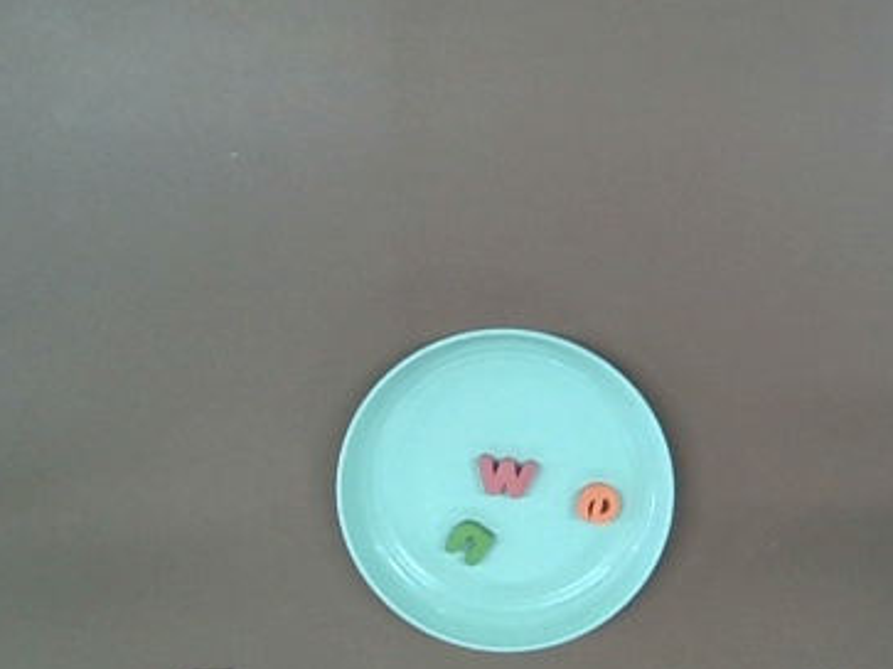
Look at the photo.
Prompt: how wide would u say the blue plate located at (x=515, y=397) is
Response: 19.8cm

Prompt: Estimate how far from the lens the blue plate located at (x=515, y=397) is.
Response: 56.9cm

